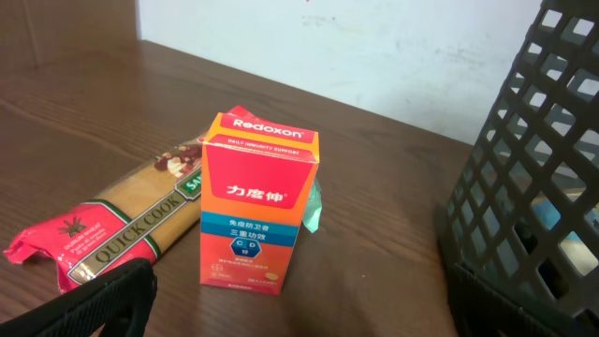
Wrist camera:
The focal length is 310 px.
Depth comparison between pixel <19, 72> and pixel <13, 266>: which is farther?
Pixel <19, 72>
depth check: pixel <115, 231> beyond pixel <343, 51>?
Nope
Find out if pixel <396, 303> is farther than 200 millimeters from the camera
Yep
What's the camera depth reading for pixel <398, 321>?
265 millimeters
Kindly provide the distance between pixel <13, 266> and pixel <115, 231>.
81 millimeters
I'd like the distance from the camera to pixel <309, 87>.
628 millimeters
